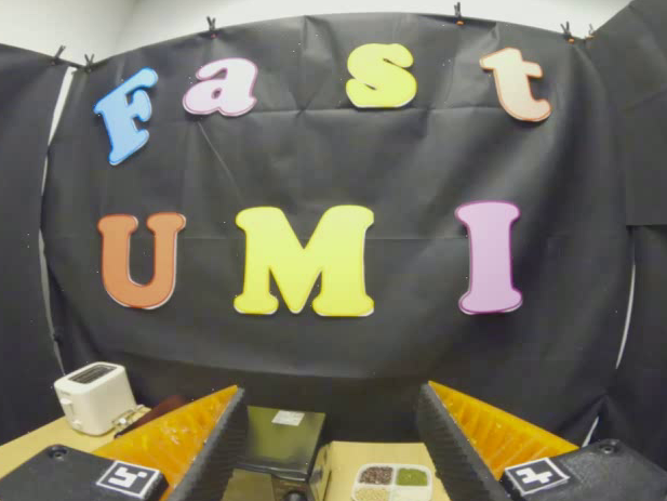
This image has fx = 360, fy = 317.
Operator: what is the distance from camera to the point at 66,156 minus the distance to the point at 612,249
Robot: About 108 mm.
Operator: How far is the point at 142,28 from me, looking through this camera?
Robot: About 860 mm.
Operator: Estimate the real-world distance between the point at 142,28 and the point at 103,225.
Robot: About 837 mm.
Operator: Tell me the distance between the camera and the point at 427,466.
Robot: About 584 mm.
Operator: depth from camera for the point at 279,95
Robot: About 841 mm.
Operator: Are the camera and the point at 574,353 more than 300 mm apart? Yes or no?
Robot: Yes.
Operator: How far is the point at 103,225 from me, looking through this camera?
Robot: About 835 mm.
